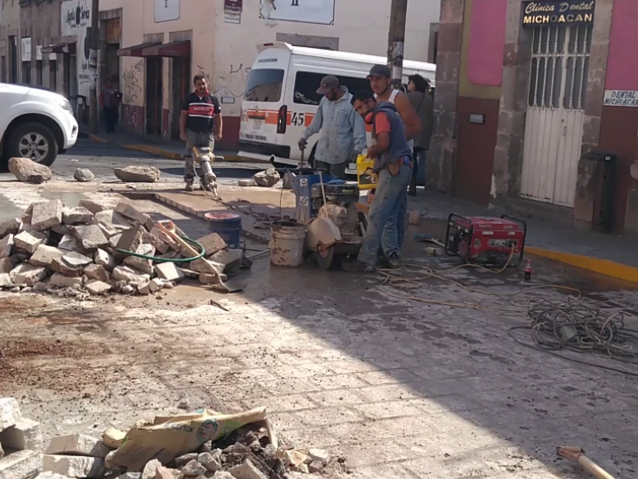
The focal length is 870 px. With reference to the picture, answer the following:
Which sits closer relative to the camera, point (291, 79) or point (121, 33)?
point (291, 79)

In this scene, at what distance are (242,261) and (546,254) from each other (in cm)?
367

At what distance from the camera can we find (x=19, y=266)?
769cm

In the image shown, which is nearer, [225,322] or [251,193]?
[225,322]

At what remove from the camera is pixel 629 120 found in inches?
431

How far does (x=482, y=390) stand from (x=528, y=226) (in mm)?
6825

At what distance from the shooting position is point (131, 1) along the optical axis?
29.9m

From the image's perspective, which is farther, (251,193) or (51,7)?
(51,7)

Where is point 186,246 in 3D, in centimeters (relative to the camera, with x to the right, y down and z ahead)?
(-126, 7, 821)

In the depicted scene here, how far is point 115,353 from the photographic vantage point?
585cm

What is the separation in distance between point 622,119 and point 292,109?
771 centimetres

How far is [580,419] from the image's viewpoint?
16.5ft

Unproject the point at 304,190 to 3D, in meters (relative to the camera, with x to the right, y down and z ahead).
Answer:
(-0.16, -0.53, 9.33)

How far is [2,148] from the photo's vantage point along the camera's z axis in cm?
1481

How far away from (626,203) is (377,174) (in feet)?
12.5

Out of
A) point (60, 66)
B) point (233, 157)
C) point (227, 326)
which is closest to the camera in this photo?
point (227, 326)

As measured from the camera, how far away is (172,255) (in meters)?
8.22

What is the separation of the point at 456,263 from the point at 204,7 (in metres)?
16.9

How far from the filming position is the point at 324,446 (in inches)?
176

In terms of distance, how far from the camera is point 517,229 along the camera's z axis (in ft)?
29.7

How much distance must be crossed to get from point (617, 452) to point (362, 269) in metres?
4.34

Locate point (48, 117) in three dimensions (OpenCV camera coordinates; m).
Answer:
(-4.67, -2.10, 14.96)

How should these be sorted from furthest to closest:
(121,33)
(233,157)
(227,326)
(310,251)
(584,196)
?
(121,33)
(233,157)
(584,196)
(310,251)
(227,326)
